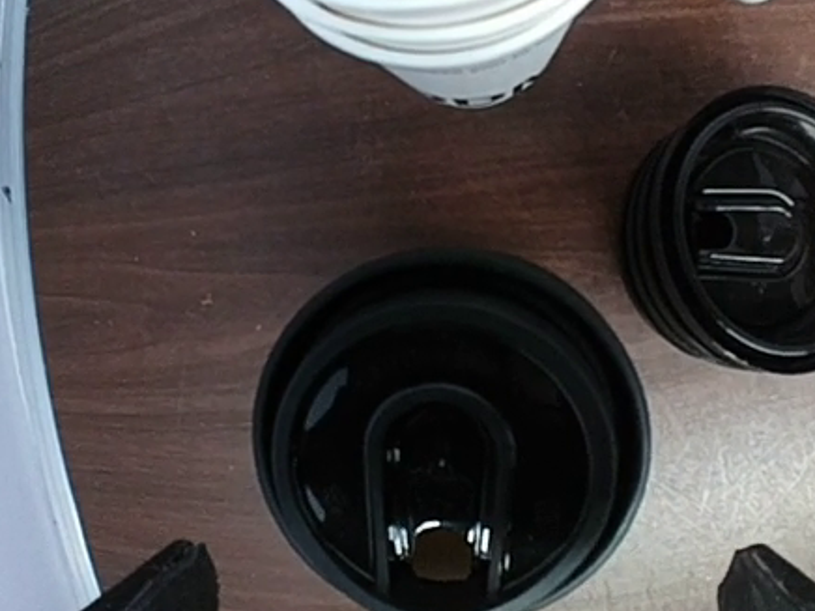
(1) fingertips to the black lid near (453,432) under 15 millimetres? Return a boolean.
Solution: False
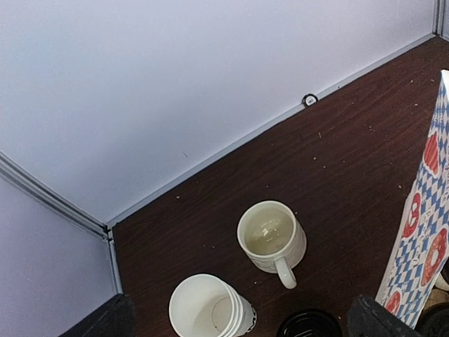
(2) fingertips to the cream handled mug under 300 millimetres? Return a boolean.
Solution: False
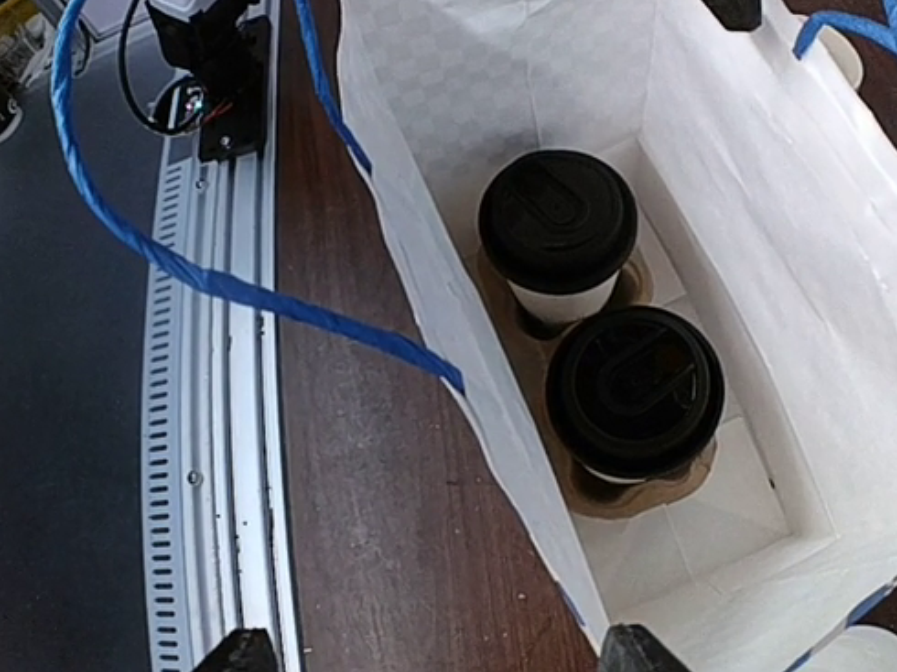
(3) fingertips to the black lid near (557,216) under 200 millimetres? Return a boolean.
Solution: False
